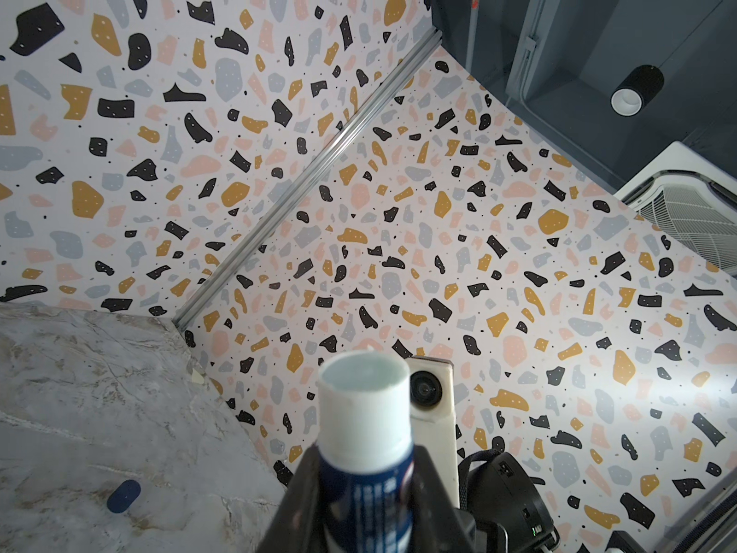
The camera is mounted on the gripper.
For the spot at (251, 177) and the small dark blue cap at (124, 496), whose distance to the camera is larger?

That would be the spot at (251, 177).

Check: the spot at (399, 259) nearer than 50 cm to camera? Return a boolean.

False

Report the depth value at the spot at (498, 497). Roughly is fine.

That's 0.22 m.

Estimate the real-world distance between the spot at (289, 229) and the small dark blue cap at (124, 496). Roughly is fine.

Straight line: 0.57 m.

